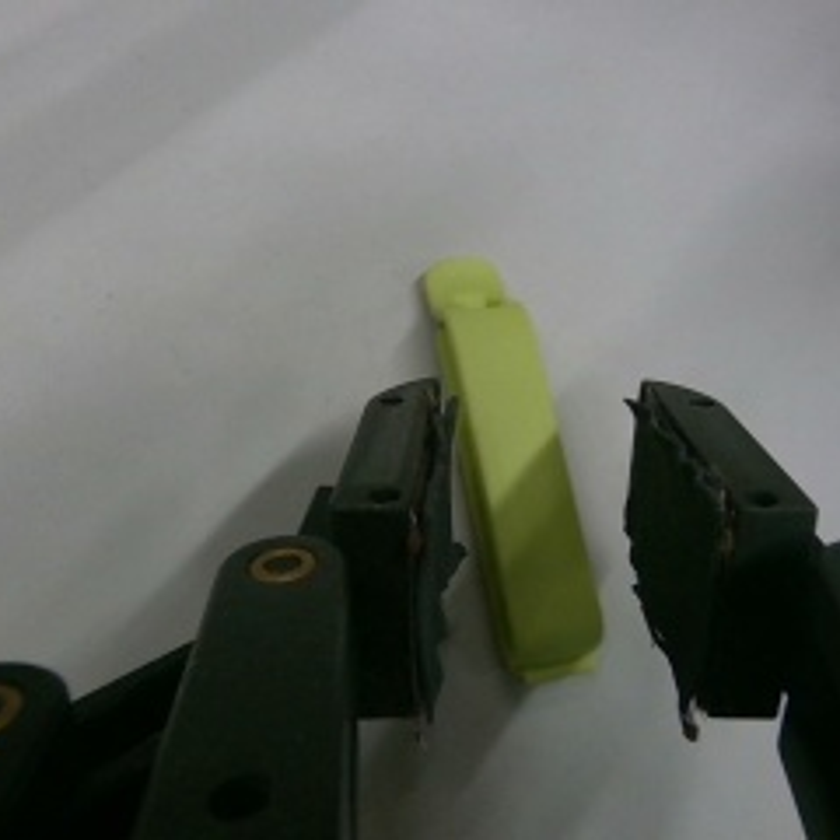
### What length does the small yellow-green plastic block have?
67 millimeters

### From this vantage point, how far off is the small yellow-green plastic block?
107 millimeters

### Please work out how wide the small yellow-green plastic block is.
14 millimeters

